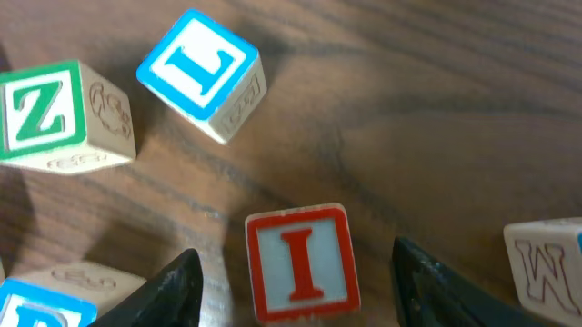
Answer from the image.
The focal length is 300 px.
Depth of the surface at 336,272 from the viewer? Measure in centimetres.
Approximately 8.2 centimetres
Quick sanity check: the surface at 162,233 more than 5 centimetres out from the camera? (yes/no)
Yes
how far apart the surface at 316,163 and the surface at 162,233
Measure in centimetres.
Approximately 6.7 centimetres
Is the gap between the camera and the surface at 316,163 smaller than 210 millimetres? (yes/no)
Yes
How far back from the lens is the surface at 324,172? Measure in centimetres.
Approximately 11.9 centimetres
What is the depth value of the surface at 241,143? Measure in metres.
Approximately 0.122 metres
